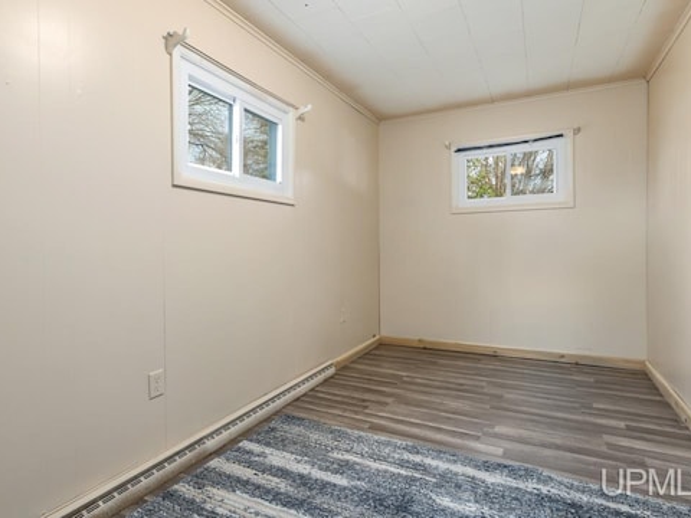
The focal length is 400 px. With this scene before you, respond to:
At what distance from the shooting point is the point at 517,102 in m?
3.64

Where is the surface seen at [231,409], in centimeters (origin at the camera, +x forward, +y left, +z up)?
(220, 64, -84)

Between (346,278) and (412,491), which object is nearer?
(412,491)

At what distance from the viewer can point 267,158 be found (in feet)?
8.62

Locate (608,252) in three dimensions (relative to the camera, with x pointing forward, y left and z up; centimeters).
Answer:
(336, -220, 5)

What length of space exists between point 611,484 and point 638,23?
2.55 meters

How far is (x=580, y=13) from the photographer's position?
229 centimetres

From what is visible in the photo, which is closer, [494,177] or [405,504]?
[405,504]

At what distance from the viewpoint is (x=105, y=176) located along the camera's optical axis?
1548 millimetres

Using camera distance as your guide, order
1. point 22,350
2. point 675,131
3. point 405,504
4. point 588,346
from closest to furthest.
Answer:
point 22,350, point 405,504, point 675,131, point 588,346

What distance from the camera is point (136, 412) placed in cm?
167

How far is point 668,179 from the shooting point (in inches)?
103

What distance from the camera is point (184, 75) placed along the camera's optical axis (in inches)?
75.7

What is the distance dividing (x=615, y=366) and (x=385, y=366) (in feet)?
6.24

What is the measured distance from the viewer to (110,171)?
5.13ft

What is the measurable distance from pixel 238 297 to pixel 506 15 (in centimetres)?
223

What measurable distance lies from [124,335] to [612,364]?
362cm

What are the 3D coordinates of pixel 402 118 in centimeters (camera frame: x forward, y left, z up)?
(412, -58, 145)

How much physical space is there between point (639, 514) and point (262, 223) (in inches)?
87.2

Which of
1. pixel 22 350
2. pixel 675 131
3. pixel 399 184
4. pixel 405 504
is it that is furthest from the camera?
pixel 399 184

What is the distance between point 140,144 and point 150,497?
1.47m

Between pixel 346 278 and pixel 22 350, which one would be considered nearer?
pixel 22 350

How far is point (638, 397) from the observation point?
2648mm
